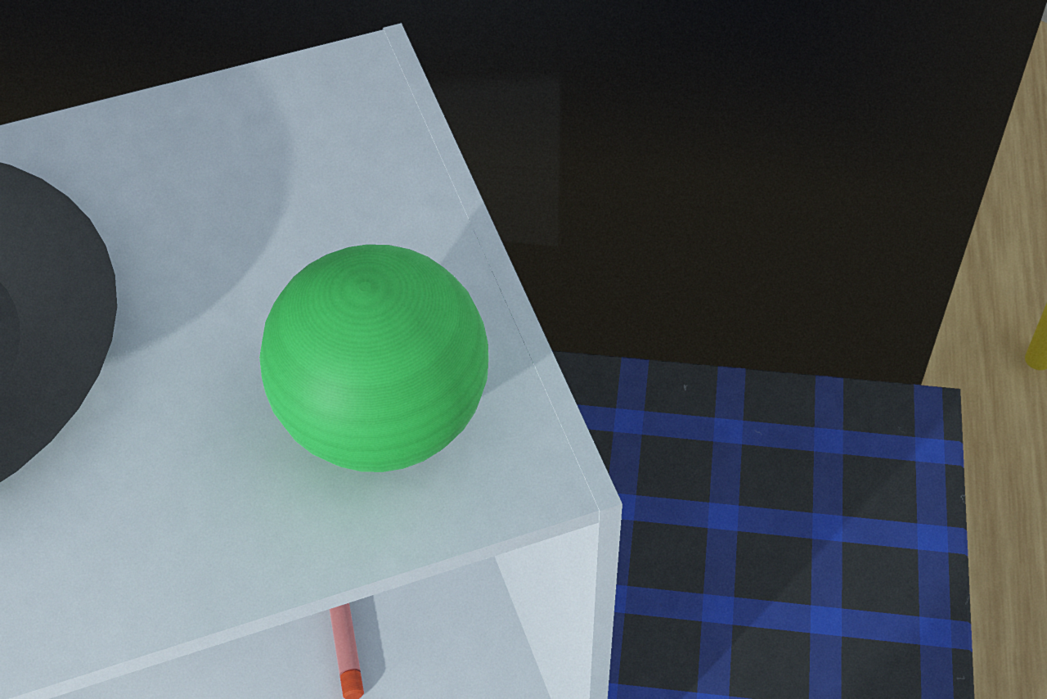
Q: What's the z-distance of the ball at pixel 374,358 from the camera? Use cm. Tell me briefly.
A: 43.8 cm from the camera.
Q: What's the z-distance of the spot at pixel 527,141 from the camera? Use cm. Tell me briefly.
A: 82.6 cm from the camera.
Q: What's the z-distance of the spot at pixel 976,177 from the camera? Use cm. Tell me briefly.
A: 80.7 cm from the camera.
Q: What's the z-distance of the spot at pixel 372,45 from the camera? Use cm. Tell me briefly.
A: 59.8 cm from the camera.
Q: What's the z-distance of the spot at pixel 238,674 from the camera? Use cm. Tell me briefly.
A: 68.2 cm from the camera.
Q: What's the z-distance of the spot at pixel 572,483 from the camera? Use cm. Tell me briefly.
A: 48.5 cm from the camera.
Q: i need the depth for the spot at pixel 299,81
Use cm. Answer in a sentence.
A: The camera is 58.7 cm from the spot at pixel 299,81.
